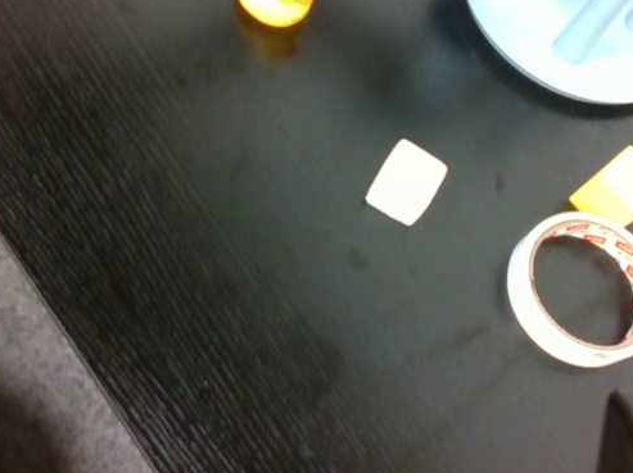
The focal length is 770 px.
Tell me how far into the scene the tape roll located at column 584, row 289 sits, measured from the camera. approx. 47.9cm
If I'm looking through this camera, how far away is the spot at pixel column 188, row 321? approx. 41.9cm
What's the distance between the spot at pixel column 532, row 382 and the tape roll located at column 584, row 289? approx. 7.4cm
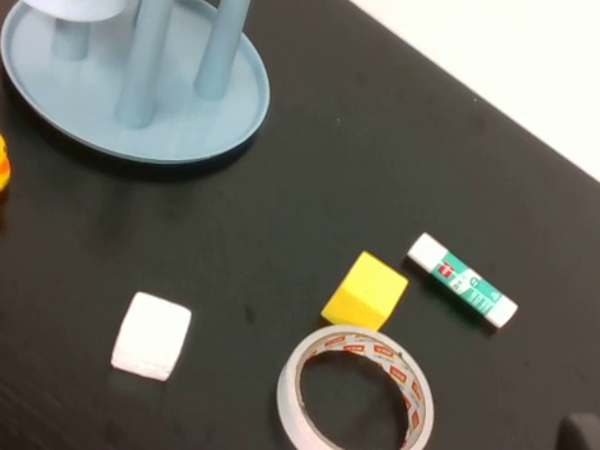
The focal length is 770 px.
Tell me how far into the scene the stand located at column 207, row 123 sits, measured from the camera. approx. 56.5cm
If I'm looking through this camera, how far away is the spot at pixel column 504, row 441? approx. 48.7cm
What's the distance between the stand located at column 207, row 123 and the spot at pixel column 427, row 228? approx. 18.2cm
